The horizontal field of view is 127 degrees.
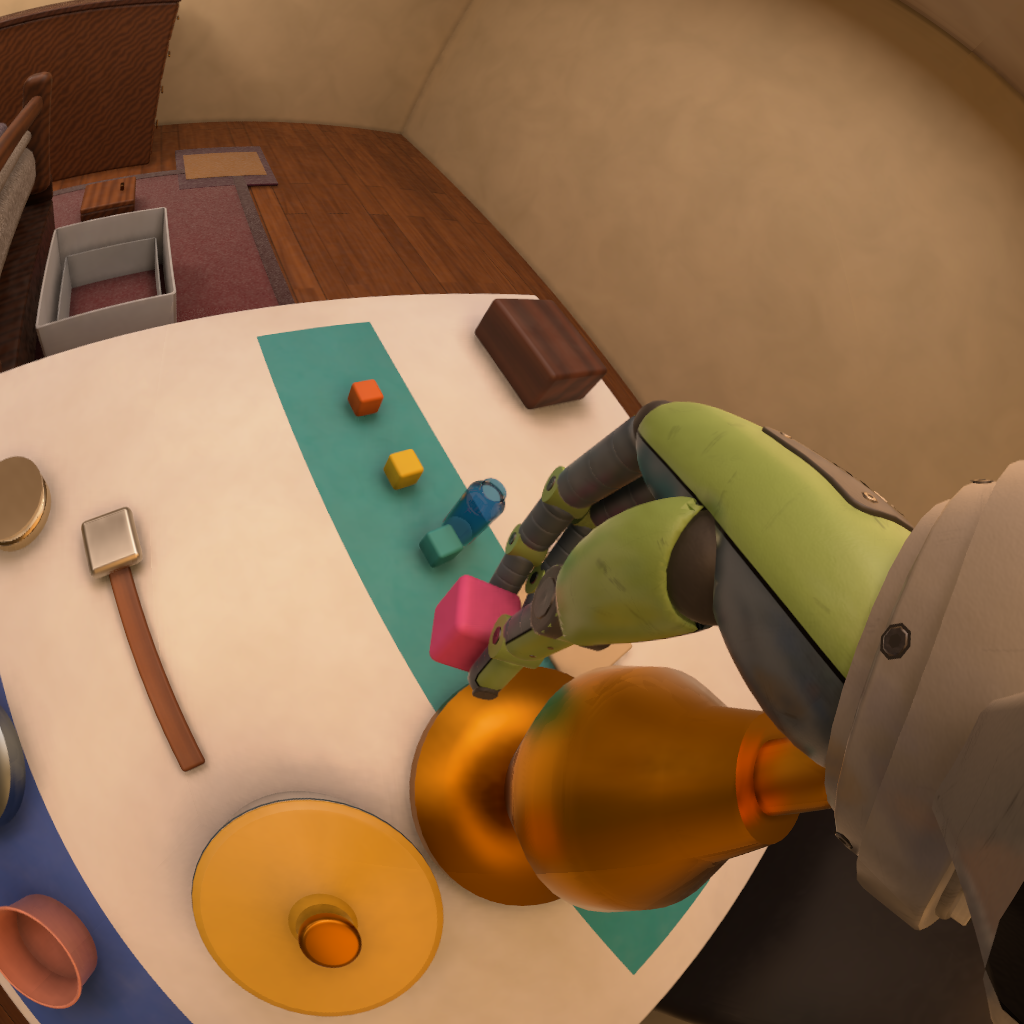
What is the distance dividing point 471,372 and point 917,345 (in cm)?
198.0

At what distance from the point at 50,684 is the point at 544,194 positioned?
3134 millimetres

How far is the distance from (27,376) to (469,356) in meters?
0.590

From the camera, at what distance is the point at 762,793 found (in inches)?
6.94

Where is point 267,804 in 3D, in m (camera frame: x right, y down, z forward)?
(-0.154, 0.184, 0.221)

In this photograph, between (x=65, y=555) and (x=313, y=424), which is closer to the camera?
(x=65, y=555)

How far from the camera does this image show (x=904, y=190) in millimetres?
1089

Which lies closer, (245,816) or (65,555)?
(245,816)

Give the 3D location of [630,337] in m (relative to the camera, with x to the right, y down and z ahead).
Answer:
(0.663, -0.976, 2.397)

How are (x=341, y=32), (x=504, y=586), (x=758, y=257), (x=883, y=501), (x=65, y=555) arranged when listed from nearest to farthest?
(x=883, y=501), (x=504, y=586), (x=65, y=555), (x=758, y=257), (x=341, y=32)

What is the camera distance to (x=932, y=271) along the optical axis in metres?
1.154

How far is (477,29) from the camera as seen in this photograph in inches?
84.66

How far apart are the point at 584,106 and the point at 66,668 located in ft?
10.456

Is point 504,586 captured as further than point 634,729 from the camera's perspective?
No

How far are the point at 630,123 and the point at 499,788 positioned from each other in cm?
289.8

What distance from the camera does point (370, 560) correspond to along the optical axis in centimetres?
42.2

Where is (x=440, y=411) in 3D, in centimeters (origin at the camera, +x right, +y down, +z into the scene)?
(-8.8, -12.4, 55.5)

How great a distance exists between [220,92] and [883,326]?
4365mm

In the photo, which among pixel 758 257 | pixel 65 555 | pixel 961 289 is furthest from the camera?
pixel 758 257

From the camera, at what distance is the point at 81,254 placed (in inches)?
39.41

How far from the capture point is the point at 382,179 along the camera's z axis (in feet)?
8.175

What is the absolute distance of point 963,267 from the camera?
1.036 m

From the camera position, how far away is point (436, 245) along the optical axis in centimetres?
232.6
